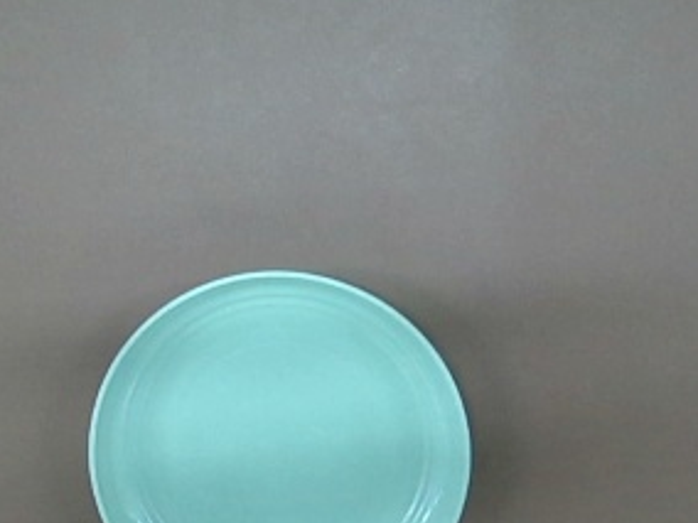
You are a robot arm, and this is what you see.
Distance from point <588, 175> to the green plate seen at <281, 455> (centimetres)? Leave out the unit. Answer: 21.7
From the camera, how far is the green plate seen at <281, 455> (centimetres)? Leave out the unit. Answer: 50.5
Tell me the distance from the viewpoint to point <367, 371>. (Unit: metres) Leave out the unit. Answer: 0.501
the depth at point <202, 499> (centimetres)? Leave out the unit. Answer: 50.5
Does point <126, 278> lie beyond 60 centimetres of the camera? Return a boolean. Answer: false
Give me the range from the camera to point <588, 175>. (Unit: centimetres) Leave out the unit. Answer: 50.1
